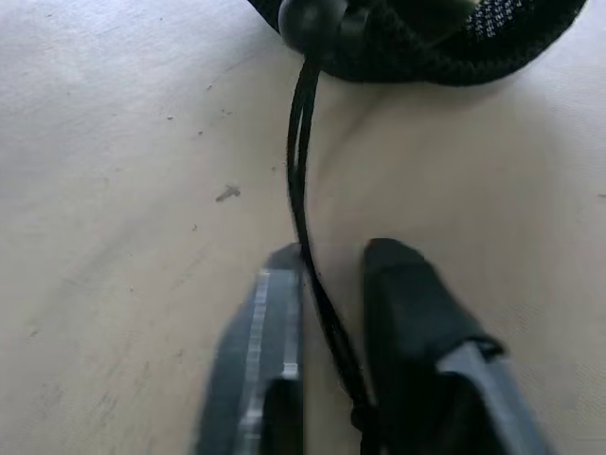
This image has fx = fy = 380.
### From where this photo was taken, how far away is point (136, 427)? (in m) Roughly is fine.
0.08m.

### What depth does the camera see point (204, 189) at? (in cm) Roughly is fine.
12cm.

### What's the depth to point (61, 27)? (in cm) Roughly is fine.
18cm.

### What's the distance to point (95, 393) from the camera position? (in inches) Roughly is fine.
3in.

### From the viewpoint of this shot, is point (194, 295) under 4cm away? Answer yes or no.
No.

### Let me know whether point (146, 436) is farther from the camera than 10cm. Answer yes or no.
No.

